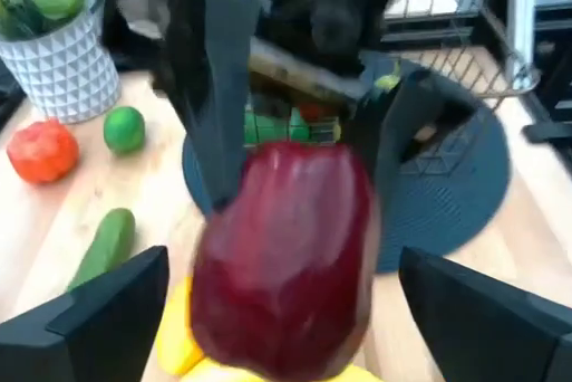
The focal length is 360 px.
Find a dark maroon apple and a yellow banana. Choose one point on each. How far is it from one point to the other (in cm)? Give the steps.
Dark maroon apple: at (284, 258), depth ~ 10.2 cm
Yellow banana: at (181, 355), depth ~ 26.3 cm
Difference across the image ~ 11.2 cm
Depth difference = 26.3 - 10.2 = 16.1 cm
Straight-line distance = sqrt(difference across the image**2 + depth difference**2) = sqrt(11.2**2 + 16.1**2) = 19.6 cm
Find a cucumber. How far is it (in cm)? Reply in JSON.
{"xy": [108, 251], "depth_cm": 33.6}
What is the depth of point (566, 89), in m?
0.565
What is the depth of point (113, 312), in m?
0.074
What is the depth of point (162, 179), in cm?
43.6
